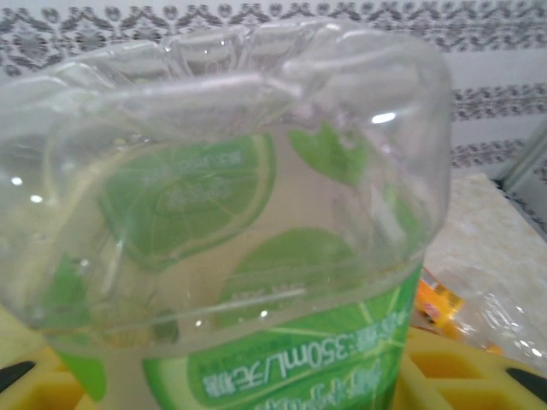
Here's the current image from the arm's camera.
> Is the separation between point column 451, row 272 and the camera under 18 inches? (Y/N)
N
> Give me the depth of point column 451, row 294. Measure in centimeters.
51.4 centimeters, roughly.
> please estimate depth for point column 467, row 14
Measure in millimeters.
About 458 millimeters.
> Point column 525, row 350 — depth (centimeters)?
Around 48.0 centimeters.
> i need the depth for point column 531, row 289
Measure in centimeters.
Roughly 59.8 centimeters from the viewpoint.
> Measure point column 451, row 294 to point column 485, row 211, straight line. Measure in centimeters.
Just about 29.5 centimeters.
